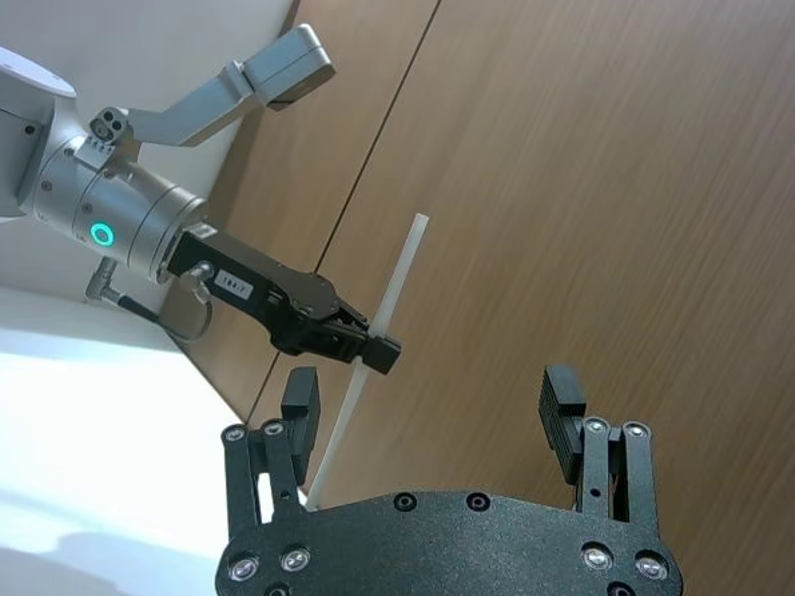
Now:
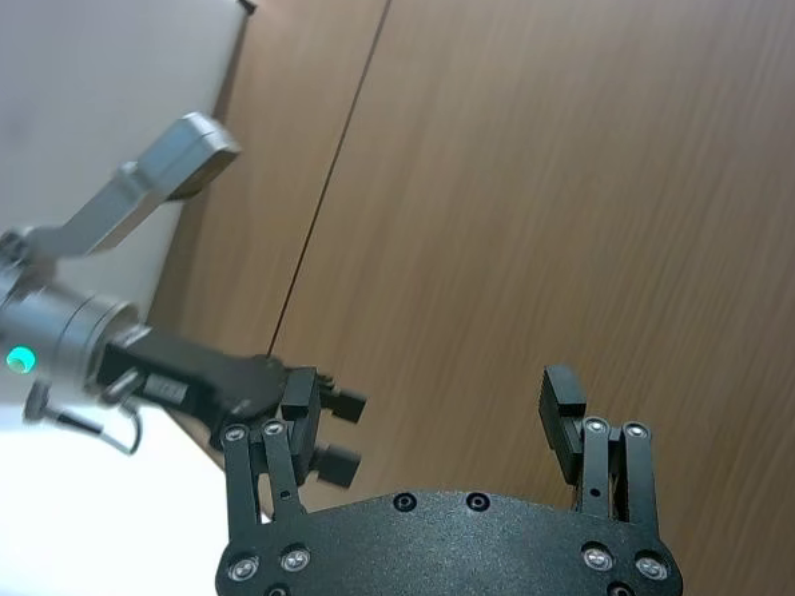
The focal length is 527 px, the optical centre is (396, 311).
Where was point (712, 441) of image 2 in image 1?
[732, 432]
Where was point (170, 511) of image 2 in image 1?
[190, 448]
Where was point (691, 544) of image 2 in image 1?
[699, 528]
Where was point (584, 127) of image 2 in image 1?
[639, 114]
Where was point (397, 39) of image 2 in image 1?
[458, 10]
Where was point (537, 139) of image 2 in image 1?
[590, 122]
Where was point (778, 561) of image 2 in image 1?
[784, 552]
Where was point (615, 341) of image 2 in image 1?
[646, 327]
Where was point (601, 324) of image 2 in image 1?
[634, 309]
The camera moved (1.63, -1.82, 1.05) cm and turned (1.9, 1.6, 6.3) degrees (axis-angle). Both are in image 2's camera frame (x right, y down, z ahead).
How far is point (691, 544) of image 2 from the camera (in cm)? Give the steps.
Same point in image 1: (699, 528)
Lens distortion: small
Corrected for the turn = (699, 528) rotated by (-1.9, -1.6, -6.3) degrees = (706, 511)
Shift in y = 511 - 544 = -33 px
Pixels from centre = 511 - 311 = 200 px
Depth = (focal length × move down - pixels from centre × move ahead) / shift = (527 × (-1.82) - 200 × 1.05) / (-33) = (-959.14 - 210) / (-33) = -1169.14 / (-33) = 35.4 cm
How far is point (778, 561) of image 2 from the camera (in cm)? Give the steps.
Same point in image 1: (784, 552)
Lens distortion: small
Corrected for the turn = (784, 552) rotated by (-1.9, -1.6, -6.3) degrees = (792, 525)
Shift in y = 525 - 561 = -36 px
Pixels from centre = 525 - 311 = 214 px
Depth = (focal length × move down - pixels from centre × move ahead) / shift = (527 × (-1.82) - 214 × 1.05) / (-36) = (-959.14 - 224.7) / (-36) = -1183.84 / (-36) = 32.9 cm
